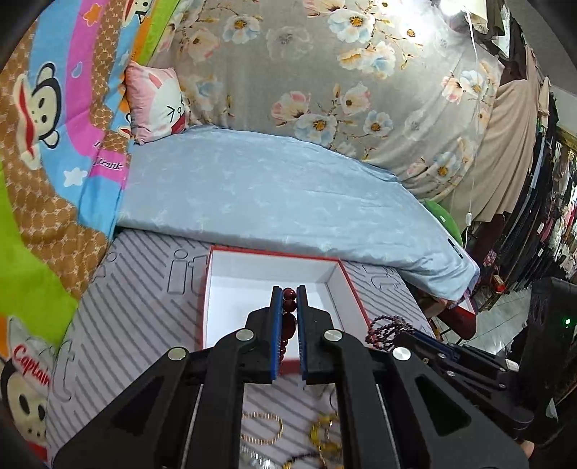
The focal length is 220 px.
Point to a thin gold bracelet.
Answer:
(261, 428)

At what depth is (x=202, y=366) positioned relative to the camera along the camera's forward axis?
0.204 feet

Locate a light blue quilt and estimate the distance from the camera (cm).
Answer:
(274, 195), 59.5 cm

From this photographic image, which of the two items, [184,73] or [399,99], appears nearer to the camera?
[184,73]

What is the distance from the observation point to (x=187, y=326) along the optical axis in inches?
10.78

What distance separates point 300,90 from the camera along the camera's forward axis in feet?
2.968

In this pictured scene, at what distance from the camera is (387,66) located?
0.789m

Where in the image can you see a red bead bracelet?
(289, 307)

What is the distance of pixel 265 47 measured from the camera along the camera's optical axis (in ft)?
2.402

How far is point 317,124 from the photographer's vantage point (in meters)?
1.043

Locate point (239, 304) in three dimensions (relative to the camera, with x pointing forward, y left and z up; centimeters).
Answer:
(33.2, 7.8, -11.1)

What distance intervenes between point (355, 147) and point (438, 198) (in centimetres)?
60.3

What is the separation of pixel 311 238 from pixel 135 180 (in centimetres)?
46.8

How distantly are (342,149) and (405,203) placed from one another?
456mm

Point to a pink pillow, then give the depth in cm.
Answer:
[155, 101], 62.4 cm

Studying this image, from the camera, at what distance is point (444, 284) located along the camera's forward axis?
1.859 feet

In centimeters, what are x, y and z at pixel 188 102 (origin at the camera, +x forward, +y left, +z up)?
(88.1, 49.7, 65.4)

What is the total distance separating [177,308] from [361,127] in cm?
116.2

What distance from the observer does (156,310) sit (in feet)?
0.897

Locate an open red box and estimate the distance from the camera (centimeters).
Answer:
[238,285], 36.3 centimeters

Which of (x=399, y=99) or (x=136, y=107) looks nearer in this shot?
(x=136, y=107)

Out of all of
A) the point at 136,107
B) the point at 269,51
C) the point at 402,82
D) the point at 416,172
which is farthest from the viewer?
the point at 416,172
